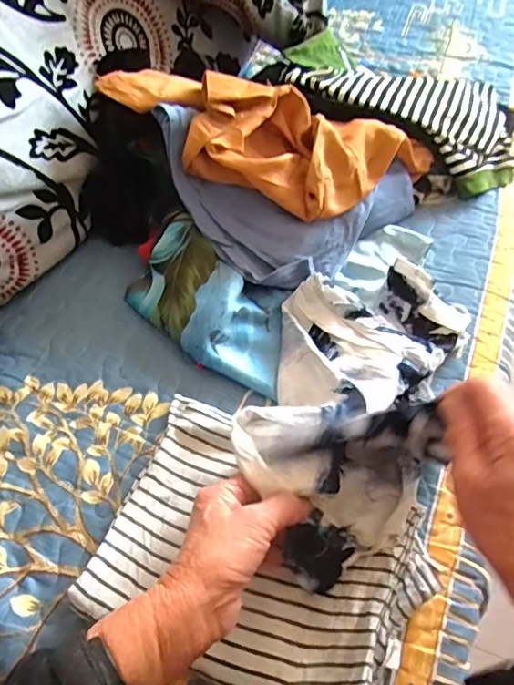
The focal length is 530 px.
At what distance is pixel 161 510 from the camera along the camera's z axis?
1.445 feet

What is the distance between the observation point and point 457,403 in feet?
1.094

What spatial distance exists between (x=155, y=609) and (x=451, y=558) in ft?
0.826

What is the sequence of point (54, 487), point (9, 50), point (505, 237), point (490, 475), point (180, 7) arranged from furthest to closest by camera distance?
point (180, 7) > point (505, 237) > point (9, 50) > point (54, 487) > point (490, 475)

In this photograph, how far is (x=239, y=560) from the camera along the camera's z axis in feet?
1.073

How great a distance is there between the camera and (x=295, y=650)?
38.2 cm

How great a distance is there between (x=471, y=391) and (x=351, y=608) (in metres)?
0.195

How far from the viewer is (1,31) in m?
0.524

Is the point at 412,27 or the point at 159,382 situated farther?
the point at 412,27

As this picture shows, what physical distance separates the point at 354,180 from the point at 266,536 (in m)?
0.404

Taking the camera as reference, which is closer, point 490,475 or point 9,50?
point 490,475

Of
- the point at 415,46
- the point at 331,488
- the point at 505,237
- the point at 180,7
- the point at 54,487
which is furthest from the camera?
the point at 415,46

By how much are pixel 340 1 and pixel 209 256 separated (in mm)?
732

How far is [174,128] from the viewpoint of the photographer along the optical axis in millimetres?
550

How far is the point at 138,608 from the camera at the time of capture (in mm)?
311

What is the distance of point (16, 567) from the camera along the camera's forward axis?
0.430m

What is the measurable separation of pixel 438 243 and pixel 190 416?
36.0 cm

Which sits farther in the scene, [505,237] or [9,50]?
[505,237]

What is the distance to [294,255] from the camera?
1.869 feet

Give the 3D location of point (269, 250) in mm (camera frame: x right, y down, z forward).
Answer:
(13, -100, 568)

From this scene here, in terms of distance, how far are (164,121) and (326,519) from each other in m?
0.426

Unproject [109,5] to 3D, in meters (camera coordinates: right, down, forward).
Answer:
(-0.175, -0.401, 0.628)

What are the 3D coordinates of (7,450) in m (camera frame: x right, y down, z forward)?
(-0.228, 0.099, 0.482)
